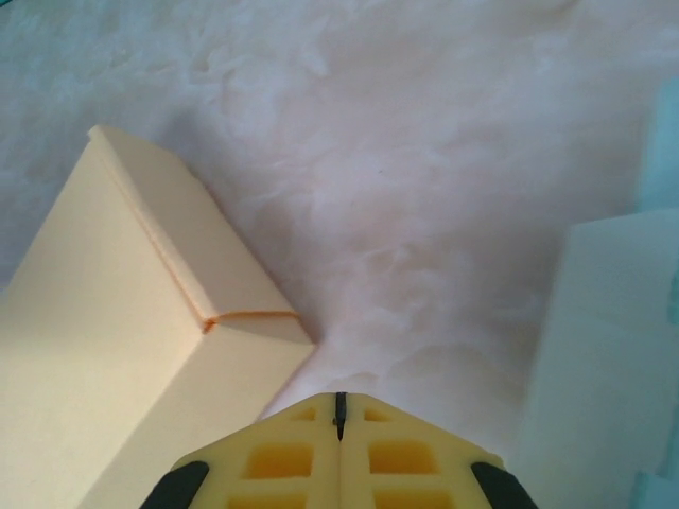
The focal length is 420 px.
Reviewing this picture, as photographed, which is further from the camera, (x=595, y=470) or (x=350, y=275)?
(x=350, y=275)

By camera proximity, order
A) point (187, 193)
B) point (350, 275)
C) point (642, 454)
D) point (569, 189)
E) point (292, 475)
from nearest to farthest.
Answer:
point (292, 475), point (642, 454), point (569, 189), point (350, 275), point (187, 193)

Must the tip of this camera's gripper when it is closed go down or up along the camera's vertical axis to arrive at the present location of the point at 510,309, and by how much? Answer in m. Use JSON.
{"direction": "up", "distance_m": 0.021}

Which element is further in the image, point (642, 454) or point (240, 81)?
point (240, 81)

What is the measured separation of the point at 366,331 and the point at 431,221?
0.137 feet

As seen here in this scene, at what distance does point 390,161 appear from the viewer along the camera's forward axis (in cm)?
14.2

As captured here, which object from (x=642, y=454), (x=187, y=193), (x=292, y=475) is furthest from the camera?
(x=187, y=193)

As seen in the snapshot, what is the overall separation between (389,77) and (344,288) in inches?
2.99

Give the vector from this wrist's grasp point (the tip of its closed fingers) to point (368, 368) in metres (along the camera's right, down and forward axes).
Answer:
(0.009, 0.001, 0.044)

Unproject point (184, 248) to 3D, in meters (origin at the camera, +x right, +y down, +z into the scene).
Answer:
(-0.050, -0.003, 0.134)

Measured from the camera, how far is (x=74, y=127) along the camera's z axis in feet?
0.830

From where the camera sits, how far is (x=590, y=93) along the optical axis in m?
0.114

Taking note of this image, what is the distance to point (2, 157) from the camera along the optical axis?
0.300m

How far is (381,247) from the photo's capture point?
140 mm

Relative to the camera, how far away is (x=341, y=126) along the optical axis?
154 mm

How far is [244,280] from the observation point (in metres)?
0.145

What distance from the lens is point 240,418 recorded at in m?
0.151

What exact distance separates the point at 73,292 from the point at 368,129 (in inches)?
4.87

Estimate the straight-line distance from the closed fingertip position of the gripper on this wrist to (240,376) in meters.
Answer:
0.053

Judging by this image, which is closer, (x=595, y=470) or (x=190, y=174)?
(x=595, y=470)

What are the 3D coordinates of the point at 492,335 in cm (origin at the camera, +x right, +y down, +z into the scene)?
(4.4, 2.2, 11.9)

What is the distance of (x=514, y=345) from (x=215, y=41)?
185 mm

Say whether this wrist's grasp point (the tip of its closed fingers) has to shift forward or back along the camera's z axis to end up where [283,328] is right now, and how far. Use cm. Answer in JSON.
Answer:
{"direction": "forward", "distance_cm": 4.8}

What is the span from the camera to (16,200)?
0.280 meters

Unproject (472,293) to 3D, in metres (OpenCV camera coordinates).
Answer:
(0.039, 0.010, 0.123)

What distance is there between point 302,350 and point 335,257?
3.4cm

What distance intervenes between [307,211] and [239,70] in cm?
7.9
